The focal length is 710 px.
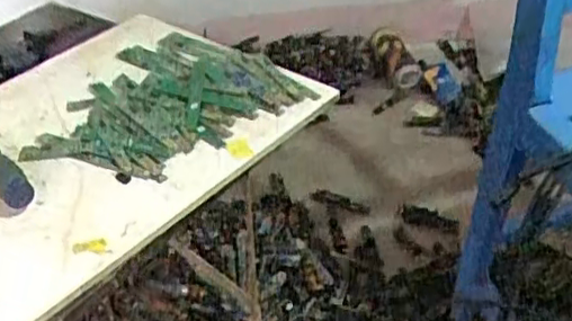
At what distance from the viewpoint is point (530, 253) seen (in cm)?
65.9

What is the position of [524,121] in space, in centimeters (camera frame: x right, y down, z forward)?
(22.8, -3.8, 70.0)

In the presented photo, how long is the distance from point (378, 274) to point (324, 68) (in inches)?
16.86

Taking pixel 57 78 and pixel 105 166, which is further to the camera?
pixel 57 78

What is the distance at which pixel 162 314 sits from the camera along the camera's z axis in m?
1.013

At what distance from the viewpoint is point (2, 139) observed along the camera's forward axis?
66.2 centimetres

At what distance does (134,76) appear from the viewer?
716mm

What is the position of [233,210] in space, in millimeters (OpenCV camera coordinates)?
(-80, 76, 1082)

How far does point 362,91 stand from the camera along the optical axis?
1247 millimetres

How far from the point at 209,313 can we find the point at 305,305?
13.6 centimetres

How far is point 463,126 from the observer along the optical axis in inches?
48.79

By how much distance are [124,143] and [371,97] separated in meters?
0.670

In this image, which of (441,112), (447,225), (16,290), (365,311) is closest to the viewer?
(16,290)

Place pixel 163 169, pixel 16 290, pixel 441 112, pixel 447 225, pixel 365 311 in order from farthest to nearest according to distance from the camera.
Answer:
pixel 441 112
pixel 447 225
pixel 365 311
pixel 163 169
pixel 16 290

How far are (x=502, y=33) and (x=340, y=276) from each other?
19.51 inches

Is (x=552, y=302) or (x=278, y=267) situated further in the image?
(x=278, y=267)

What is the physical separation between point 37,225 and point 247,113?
8.67 inches

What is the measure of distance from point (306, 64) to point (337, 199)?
0.952 ft

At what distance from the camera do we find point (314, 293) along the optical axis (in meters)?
1.018

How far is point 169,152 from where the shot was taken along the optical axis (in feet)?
2.086

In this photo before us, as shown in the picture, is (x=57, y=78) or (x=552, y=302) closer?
(x=552, y=302)

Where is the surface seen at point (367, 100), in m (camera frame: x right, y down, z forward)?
(0.138, -0.102, 1.227)

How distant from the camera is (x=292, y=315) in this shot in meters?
0.997
